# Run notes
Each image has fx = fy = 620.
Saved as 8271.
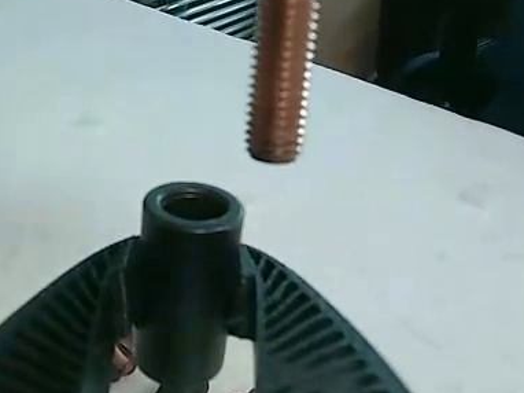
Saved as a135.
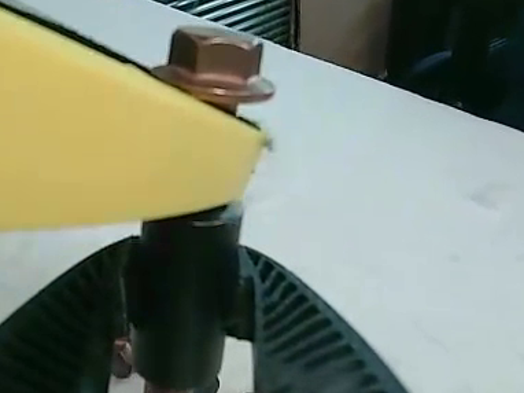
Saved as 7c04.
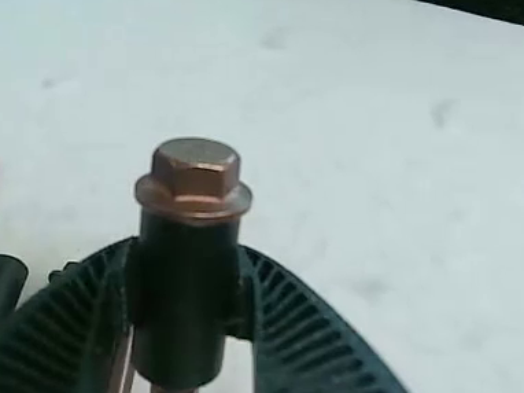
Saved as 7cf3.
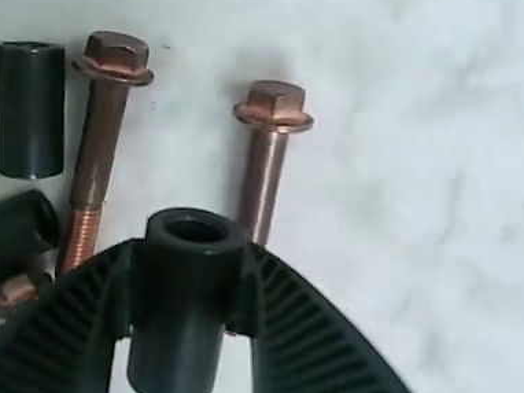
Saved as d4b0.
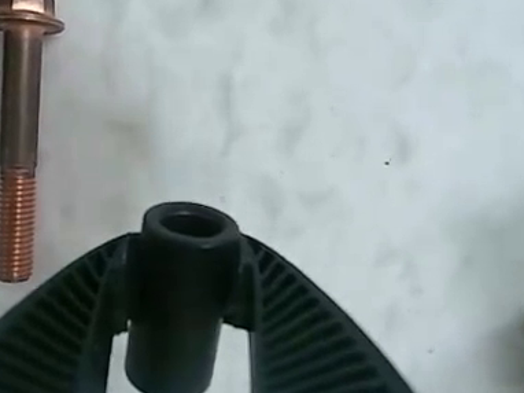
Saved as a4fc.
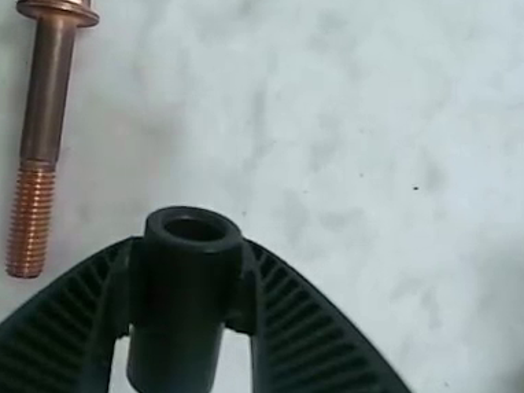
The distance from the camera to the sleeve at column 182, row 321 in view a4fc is 12.0 centimetres.
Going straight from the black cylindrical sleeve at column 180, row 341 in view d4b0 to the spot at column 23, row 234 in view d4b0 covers 5.6 centimetres.
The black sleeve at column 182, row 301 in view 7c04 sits 12.1 centimetres from the camera.
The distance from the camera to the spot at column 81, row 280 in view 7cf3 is 11.3 centimetres.
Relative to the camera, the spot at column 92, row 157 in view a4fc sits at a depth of 15.4 centimetres.
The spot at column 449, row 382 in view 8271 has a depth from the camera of 29.2 centimetres.
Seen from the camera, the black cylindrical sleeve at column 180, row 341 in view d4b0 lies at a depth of 12.2 centimetres.
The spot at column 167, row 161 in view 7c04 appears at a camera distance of 11.5 centimetres.
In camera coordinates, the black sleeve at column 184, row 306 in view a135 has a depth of 12.3 centimetres.
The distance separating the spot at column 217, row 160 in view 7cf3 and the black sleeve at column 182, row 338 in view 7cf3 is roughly 5.6 centimetres.
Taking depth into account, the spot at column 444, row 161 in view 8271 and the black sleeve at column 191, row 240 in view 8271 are 35.4 centimetres apart.
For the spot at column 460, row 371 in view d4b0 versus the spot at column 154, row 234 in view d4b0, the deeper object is the spot at column 460, row 371 in view d4b0.
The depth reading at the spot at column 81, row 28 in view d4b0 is 15.8 centimetres.
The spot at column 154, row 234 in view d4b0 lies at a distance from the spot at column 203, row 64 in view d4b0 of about 6.2 centimetres.
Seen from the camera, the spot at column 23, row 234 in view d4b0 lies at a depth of 15.2 centimetres.
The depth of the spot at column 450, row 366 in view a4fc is 16.5 centimetres.
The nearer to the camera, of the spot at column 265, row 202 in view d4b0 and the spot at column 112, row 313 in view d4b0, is the spot at column 112, row 313 in view d4b0.
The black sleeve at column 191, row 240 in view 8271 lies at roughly 12.4 centimetres from the camera.
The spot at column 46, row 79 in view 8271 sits 47.8 centimetres from the camera.
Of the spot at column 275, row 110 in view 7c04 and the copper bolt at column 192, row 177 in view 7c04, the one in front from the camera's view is the copper bolt at column 192, row 177 in view 7c04.
